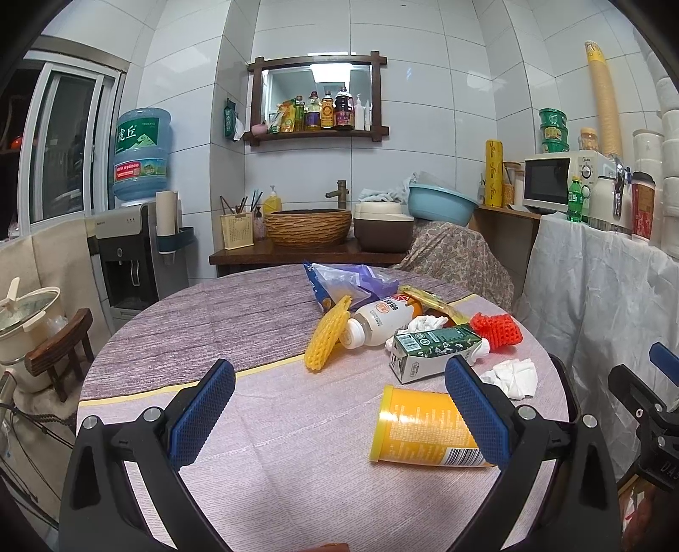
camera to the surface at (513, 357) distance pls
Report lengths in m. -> 0.321m
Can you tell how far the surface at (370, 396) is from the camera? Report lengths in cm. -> 27.2cm
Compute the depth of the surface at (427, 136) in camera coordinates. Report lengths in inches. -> 47.1in
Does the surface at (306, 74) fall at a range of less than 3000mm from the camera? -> yes
